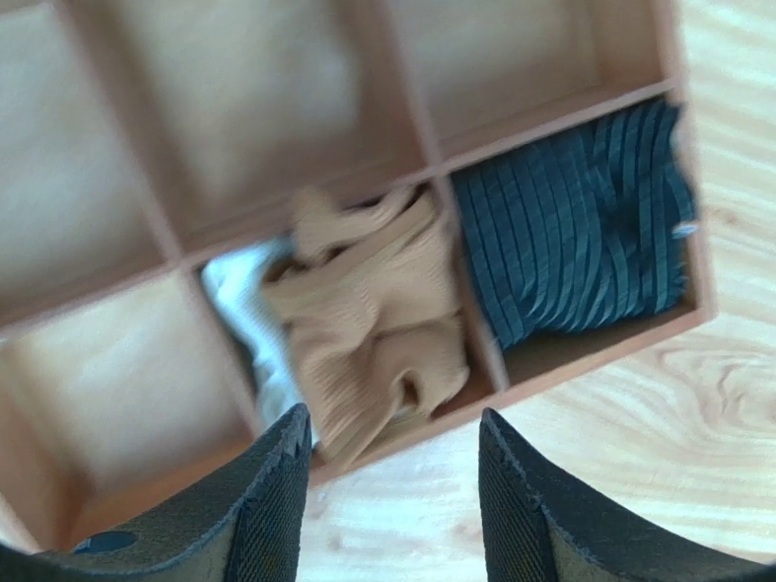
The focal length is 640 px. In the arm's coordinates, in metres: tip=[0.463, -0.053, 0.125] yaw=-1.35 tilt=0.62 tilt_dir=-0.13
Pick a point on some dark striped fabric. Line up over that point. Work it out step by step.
Dark striped fabric: at (574, 206)
Spot straight below the gripper: (351, 345)
Error right in the image ≈ 0.073 m
Error up in the image ≈ 0.043 m
Image right, in the arm's axes = (cos(yaw), sin(yaw)) = (cos(-1.35), sin(-1.35)) = (0.219, -0.976)
Image up, in the arm's axes = (-sin(yaw), cos(yaw)) = (0.976, 0.219)
Move = error right * image right + error up * image up = 0.073 * (0.219, -0.976) + 0.043 * (0.976, 0.219) = (0.058, -0.062) m
Goal = tip + move = (0.463, -0.053) + (0.058, -0.062) = (0.521, -0.115) m
Distance to move = sqrt(0.058^2 + (-0.062)^2) = 0.085 m
Lined up before moving (within 0.02 m)? 0.085 >= 0.02, so no
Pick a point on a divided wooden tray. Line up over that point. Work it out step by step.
Divided wooden tray: at (39, 137)
Spot straight below the gripper: (351, 345)
Error right in the image ≈ -0.094 m
Error up in the image ≈ 0.063 m
Image right, in the arm's axes = (cos(yaw), sin(yaw)) = (cos(-1.35), sin(-1.35)) = (0.219, -0.976)
Image up, in the arm's axes = (-sin(yaw), cos(yaw)) = (0.976, 0.219)
Move = error right * image right + error up * image up = -0.094 * (0.219, -0.976) + 0.063 * (0.976, 0.219) = (0.041, 0.106) m
Goal = tip + move = (0.463, -0.053) + (0.041, 0.106) = (0.504, 0.053) m
Distance to move = sqrt(0.041^2 + 0.106^2) = 0.114 m
Lined up before moving (within 0.02 m)? 0.114 >= 0.02, so no
